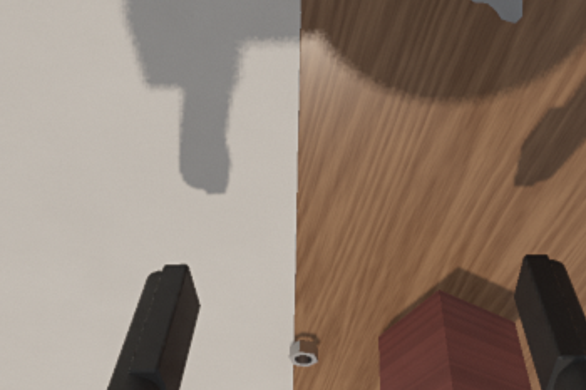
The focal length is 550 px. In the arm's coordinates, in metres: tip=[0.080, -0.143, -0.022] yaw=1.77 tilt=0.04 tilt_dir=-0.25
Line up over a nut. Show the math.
Nut: at (303, 354)
Where the gripper would land: (357, 194)
Gap right in the picture ≈ -0.021 m
Gap up in the picture ≈ -0.076 m
Picture right, in the arm's axes = (cos(yaw), sin(yaw)) = (cos(1.77), sin(1.77)) = (-0.198, 0.980)
Picture up, in the arm's axes = (-sin(yaw), cos(yaw)) = (-0.980, -0.198)
Move = gap right · picture right + gap up · picture up = -0.021 · (-0.198, 0.980) + (-0.076) · (-0.980, -0.198) = (0.079, -0.006) m
New position = tip + move = (0.080, -0.143) + (0.079, -0.006) = (0.159, -0.149) m
Length of the move = √(0.079² + (-0.006)²) = 0.079 m
Lined up before moving (within 0.02 m)? 0.079 ≥ 0.02, so no
